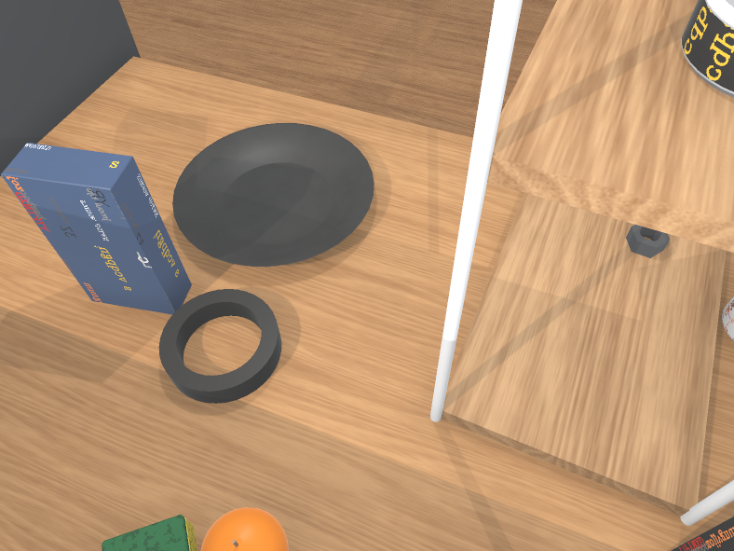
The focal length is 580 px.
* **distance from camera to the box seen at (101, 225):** 46 cm
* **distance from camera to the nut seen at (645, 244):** 56 cm
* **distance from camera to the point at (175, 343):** 51 cm
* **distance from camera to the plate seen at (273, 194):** 65 cm
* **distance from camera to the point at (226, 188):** 66 cm
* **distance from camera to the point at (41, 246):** 62 cm
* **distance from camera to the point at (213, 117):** 74 cm
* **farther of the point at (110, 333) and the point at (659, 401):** the point at (110, 333)
